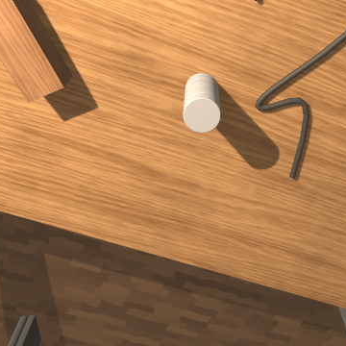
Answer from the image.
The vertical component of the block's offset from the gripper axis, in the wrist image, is 3.7 cm up.
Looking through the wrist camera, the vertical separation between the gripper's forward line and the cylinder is 0.3 cm up.
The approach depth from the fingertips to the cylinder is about 20.4 cm.
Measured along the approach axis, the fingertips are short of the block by 23.2 cm.
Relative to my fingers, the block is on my left.
